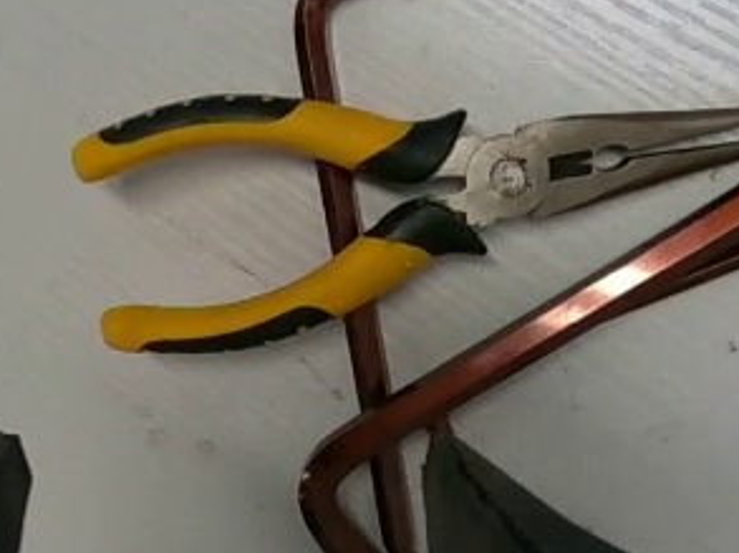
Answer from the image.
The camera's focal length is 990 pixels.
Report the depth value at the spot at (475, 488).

12.2 cm

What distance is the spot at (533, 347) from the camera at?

23.9 cm

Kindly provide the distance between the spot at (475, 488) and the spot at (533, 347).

11.9 cm

